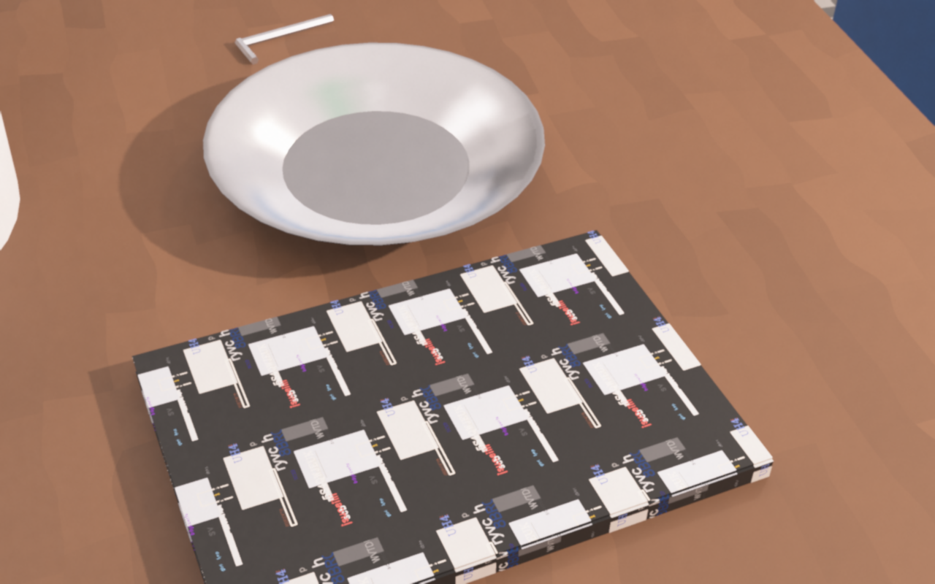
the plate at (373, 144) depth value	24.0 inches
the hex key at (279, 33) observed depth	26.8 inches
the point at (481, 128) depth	24.0 inches
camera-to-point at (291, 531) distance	17.1 inches
